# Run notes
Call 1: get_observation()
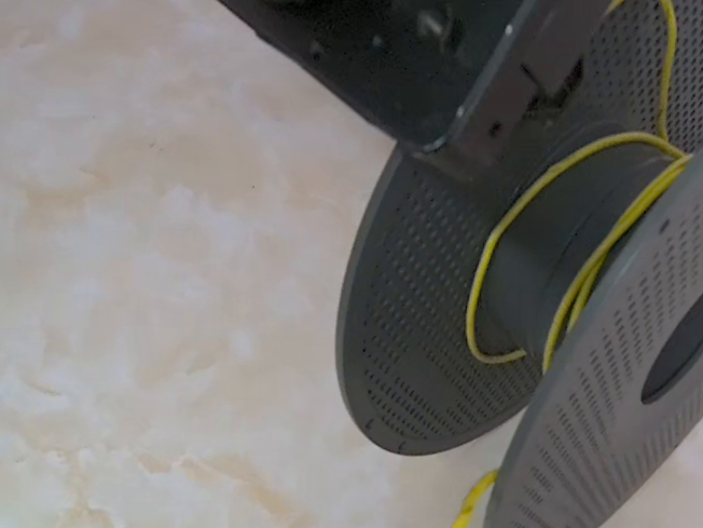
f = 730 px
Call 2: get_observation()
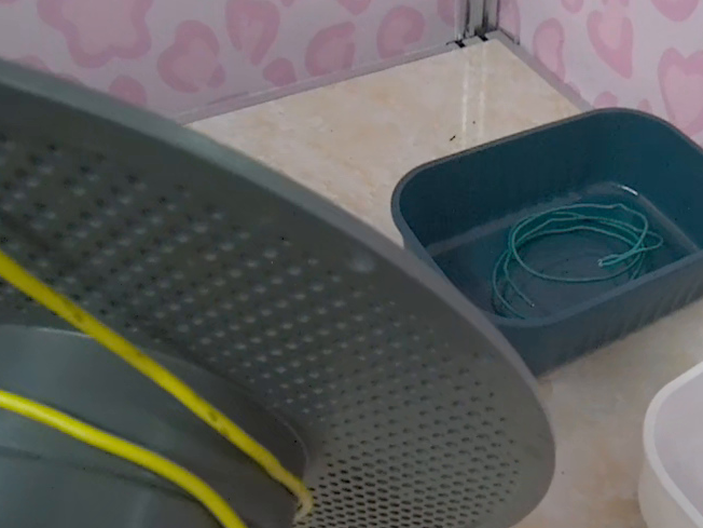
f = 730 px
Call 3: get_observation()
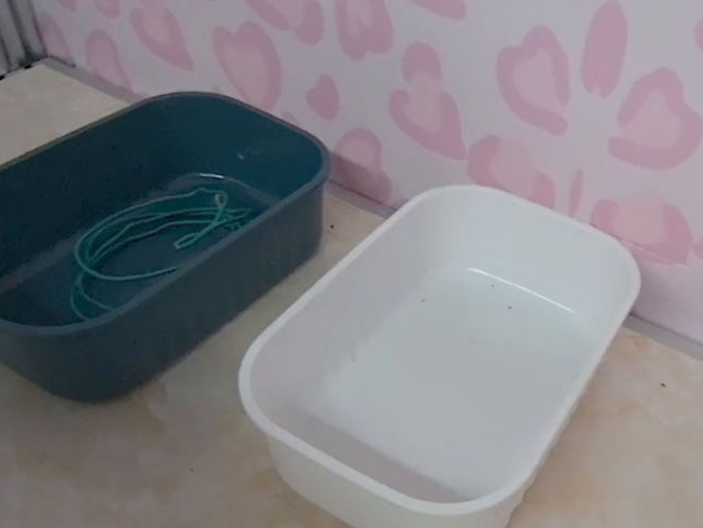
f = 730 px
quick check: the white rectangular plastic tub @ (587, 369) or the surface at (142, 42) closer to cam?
the white rectangular plastic tub @ (587, 369)
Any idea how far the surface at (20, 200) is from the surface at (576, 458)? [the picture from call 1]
approximately 299 mm
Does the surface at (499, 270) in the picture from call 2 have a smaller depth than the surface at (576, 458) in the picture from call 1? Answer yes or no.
no
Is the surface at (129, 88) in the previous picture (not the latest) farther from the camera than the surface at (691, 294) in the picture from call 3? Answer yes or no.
yes
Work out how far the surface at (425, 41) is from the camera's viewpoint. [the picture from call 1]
approximately 120 mm
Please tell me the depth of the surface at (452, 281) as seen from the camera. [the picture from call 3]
approximately 531 mm
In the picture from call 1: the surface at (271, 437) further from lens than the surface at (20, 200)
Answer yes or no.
no
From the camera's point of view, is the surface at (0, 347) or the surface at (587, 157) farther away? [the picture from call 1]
the surface at (0, 347)
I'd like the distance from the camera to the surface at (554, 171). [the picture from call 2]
approximately 575 mm
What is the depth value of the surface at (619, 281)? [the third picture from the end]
approximately 146 mm
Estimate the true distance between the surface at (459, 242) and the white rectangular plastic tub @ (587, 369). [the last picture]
approximately 170 mm
